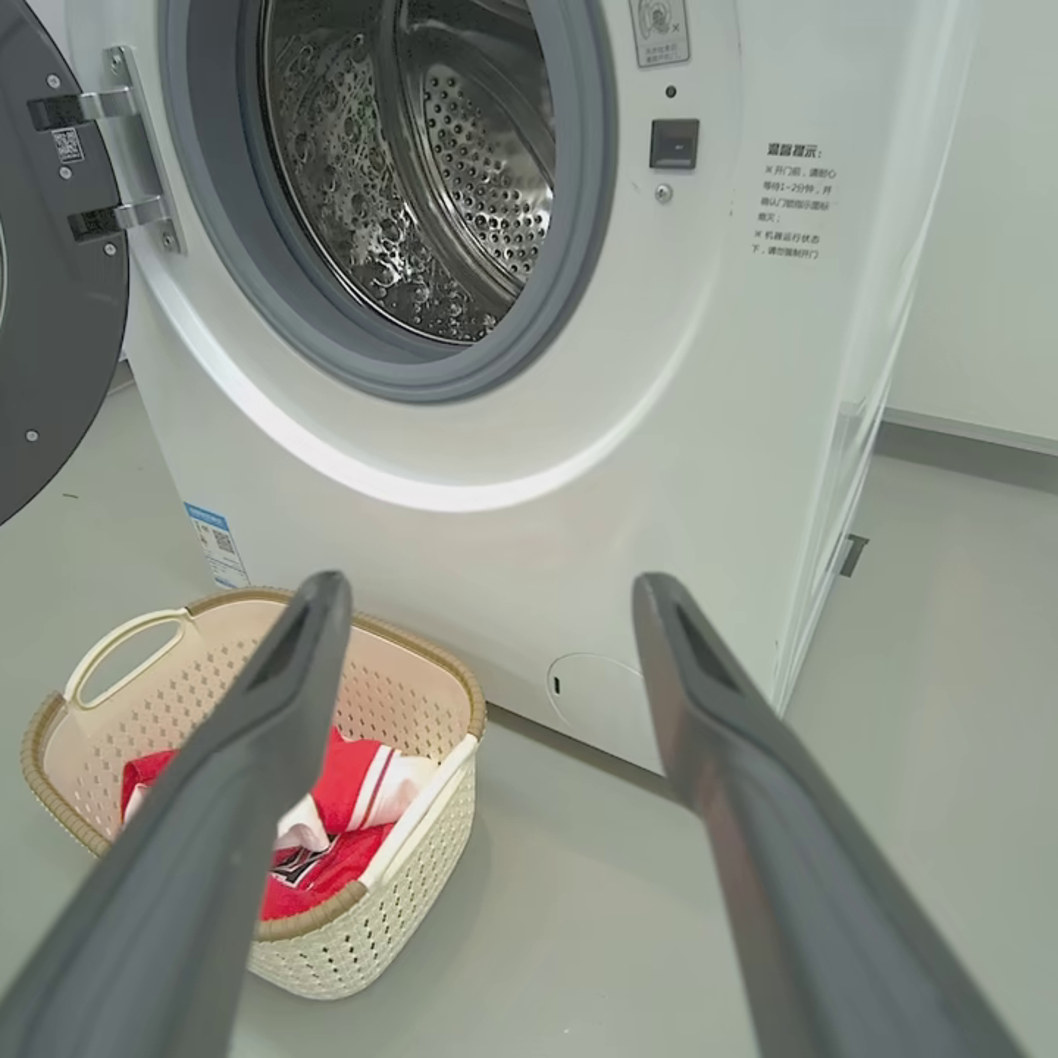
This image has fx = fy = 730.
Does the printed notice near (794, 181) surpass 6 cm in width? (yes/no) no
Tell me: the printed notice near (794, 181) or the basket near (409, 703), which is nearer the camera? The printed notice is in front.
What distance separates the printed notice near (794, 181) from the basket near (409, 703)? Best guess: 15.4 in.
